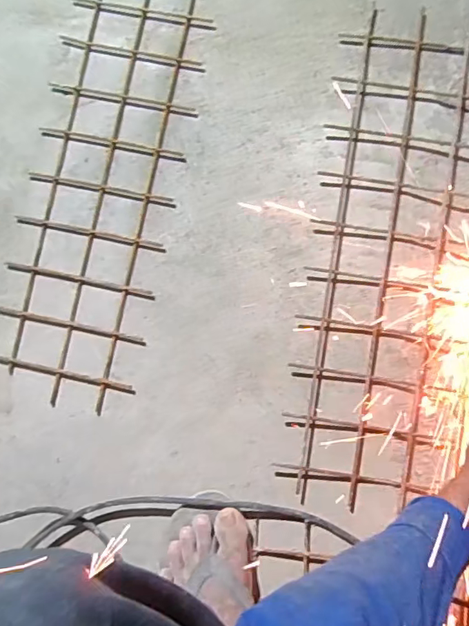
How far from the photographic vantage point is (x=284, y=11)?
0.592 m

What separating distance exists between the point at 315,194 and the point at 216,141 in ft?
0.434

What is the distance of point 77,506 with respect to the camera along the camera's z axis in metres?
0.570

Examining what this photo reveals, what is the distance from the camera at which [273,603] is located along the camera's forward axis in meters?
0.315

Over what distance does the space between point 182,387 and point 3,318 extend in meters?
0.227

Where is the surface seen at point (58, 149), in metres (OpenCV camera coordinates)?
(-0.211, -0.196, 0.608)

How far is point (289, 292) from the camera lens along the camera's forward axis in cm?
57.4

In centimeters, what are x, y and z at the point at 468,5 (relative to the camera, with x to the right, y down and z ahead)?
(26.5, -34.9, 56.9)

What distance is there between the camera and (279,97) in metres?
0.586

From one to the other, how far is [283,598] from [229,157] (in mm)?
454

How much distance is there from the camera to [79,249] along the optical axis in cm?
59.3

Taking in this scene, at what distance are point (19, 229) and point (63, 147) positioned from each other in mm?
111

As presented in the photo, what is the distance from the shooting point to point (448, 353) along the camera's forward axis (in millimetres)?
557

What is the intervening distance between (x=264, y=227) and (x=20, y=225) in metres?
0.290

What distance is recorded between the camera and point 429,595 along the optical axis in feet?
1.137

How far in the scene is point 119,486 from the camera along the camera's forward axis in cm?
56.5

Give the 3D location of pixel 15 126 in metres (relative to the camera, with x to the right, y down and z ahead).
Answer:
(-0.265, -0.225, 0.615)

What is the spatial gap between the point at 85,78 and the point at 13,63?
0.298ft
